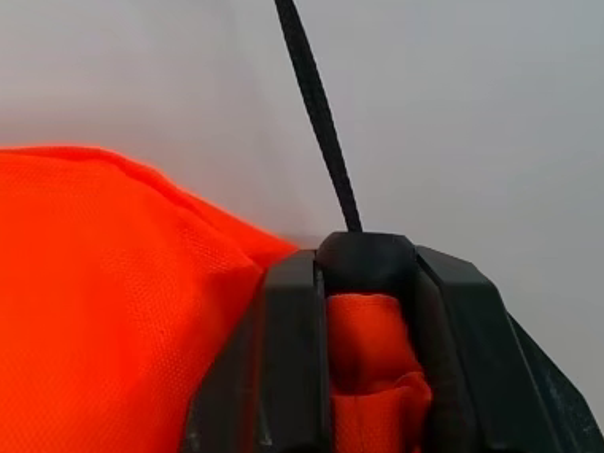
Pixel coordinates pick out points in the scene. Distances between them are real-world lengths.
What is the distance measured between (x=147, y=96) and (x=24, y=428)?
0.196 ft

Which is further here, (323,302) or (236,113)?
(236,113)

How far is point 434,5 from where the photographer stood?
130mm

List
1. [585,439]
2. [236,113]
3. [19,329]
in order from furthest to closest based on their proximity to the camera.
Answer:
[236,113]
[19,329]
[585,439]

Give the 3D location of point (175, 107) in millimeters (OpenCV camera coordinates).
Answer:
(-22, -21, 112)

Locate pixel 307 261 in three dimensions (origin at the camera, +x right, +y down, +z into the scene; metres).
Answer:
(0.001, 0.005, 0.088)

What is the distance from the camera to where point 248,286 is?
9.4 cm

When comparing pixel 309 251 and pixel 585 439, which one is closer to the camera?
pixel 585 439

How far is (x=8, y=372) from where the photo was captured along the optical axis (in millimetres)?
81

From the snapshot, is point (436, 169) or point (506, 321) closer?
point (506, 321)

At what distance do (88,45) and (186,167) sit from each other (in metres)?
0.03

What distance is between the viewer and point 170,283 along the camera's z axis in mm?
90

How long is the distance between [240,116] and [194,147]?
1.1cm

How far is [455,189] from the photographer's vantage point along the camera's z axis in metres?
0.11

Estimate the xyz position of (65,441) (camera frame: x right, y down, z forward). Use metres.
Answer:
(-0.029, 0.027, 0.078)

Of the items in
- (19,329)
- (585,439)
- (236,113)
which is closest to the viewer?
(585,439)

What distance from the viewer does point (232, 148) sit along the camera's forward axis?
0.11 m

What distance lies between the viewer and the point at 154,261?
9.1cm

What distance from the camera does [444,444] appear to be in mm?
65

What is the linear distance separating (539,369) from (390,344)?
1.9 centimetres

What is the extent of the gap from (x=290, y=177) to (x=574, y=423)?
0.197ft

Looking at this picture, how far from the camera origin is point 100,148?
10.5 cm

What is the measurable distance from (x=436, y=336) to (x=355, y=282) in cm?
1.5
